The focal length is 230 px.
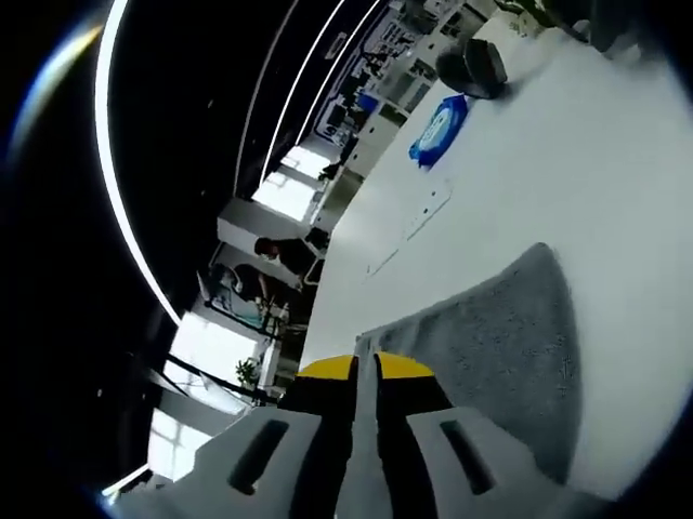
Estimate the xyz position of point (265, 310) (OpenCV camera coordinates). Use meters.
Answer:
(-0.823, 0.523, 1.863)

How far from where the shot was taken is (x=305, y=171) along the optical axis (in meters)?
5.95

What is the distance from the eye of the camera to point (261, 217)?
4362 mm

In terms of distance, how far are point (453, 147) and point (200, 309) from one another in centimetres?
507.9

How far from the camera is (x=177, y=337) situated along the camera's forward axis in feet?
10.55

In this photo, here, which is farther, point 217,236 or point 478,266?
point 217,236

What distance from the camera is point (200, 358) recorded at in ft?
10.69

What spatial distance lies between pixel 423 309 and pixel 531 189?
0.638ft

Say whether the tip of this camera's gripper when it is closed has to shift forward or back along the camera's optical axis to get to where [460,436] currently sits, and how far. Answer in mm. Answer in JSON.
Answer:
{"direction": "back", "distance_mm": 81}

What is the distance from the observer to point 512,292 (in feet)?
0.55

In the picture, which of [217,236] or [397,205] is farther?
[217,236]

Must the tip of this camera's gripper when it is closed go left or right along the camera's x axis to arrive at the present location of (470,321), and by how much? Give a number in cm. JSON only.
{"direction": "right", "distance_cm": 10.0}

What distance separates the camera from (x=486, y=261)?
0.21 meters

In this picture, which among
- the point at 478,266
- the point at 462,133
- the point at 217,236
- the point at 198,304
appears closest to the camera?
the point at 478,266

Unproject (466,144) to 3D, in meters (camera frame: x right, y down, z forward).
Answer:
(0.183, -0.184, 0.329)

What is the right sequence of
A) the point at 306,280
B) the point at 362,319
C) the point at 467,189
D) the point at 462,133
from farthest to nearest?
the point at 306,280
the point at 362,319
the point at 462,133
the point at 467,189

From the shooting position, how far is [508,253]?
18.9cm

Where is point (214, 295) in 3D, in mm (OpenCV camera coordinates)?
(-1277, 390, 1717)

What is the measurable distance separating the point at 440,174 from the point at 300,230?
4.47 meters

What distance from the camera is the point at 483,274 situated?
0.691 feet

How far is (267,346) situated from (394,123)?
3078 mm

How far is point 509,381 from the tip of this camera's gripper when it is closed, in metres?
0.12

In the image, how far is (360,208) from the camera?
859mm

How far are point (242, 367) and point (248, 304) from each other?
1.50 meters

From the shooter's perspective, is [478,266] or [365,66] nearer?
[478,266]

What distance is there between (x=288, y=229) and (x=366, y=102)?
2871 mm

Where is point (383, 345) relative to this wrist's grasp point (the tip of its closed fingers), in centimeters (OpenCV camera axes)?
(2.7, 8.8, 20.1)
